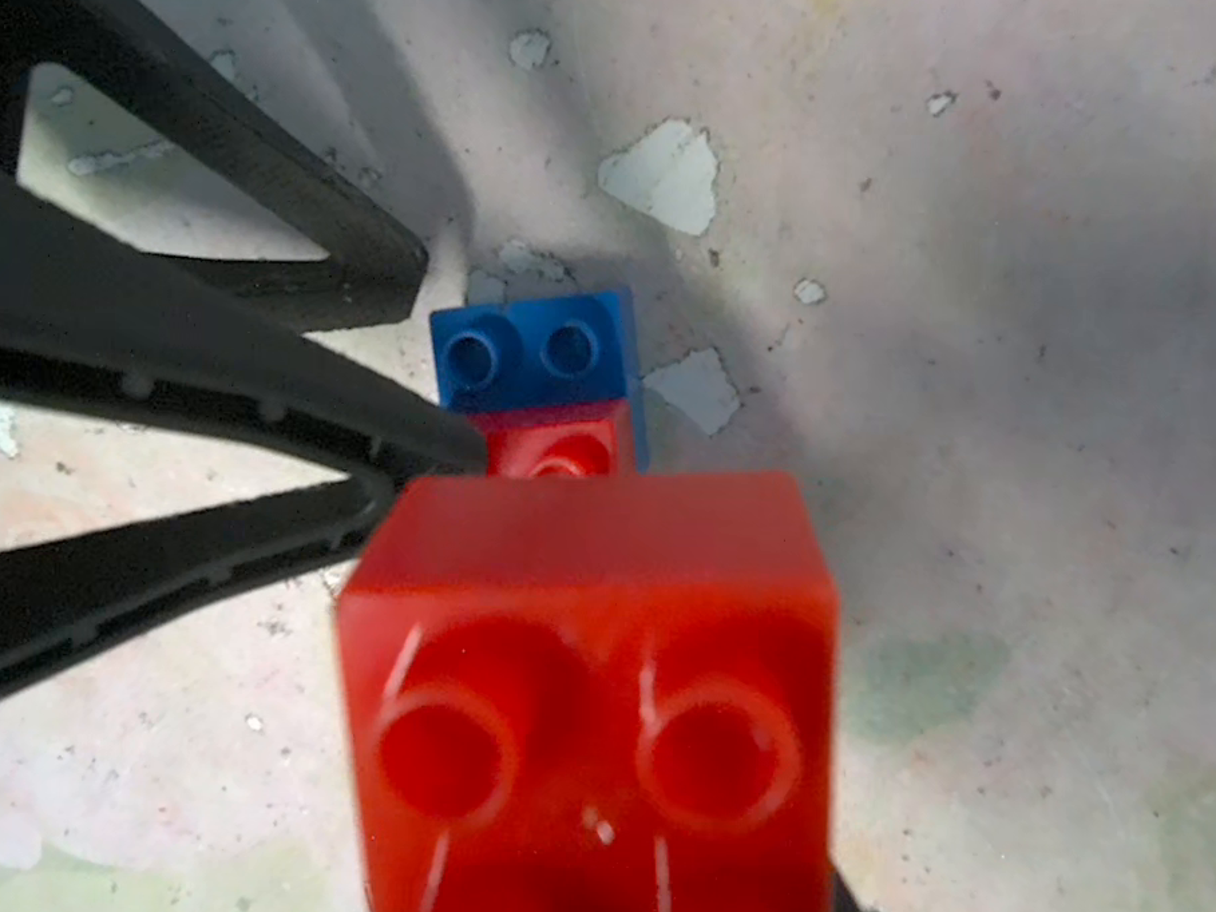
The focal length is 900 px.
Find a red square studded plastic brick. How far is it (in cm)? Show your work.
Position in the image: (582, 630)
Edges: (356, 769), (828, 769)
Size in pixels = 828 - 356 = 472 px
Real size ≈ 3.2 cm
Distance = focal length · real size / size in pixels = 900 · 3.2 / 472 = 6.1 cm
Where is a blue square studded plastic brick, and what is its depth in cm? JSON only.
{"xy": [538, 352], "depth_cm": 14.1}
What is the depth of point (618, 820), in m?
0.063
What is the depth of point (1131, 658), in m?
0.157
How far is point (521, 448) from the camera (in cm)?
13.0
